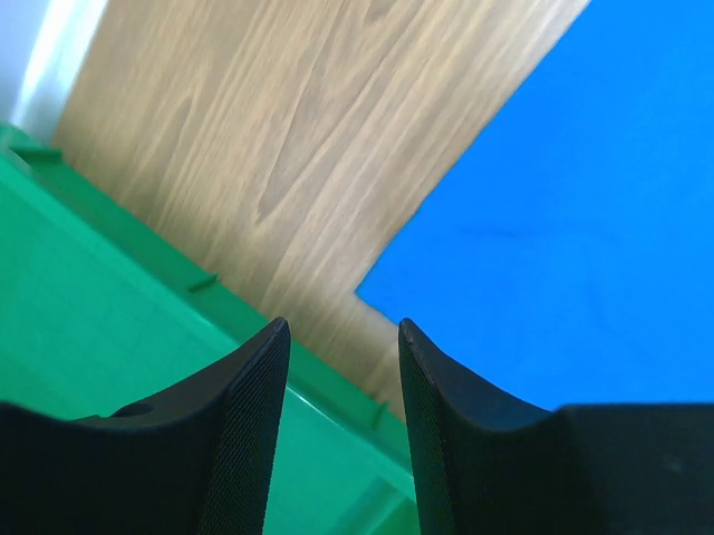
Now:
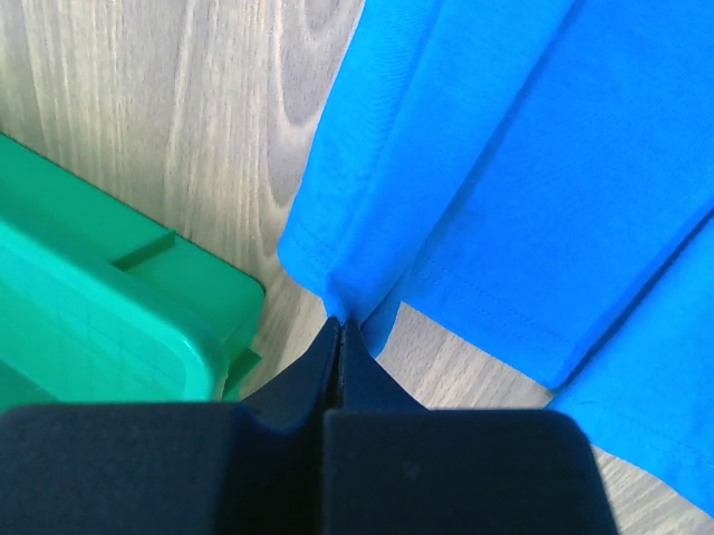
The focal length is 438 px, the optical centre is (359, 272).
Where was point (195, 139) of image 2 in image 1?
hidden
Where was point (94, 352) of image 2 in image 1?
hidden
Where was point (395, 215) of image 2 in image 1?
hidden
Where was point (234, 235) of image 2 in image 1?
hidden
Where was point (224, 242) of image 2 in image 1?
hidden
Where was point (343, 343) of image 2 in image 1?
on the gripper
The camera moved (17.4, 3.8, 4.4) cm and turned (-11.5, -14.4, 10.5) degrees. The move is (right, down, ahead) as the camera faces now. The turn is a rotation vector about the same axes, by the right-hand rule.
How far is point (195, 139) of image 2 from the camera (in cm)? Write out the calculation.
Match in image 1: hidden, so can't triangulate
Depth by eye ~ 19.0 cm
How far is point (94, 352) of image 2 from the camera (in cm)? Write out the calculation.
Match in image 1: hidden, so can't triangulate
Depth by eye ~ 30.2 cm
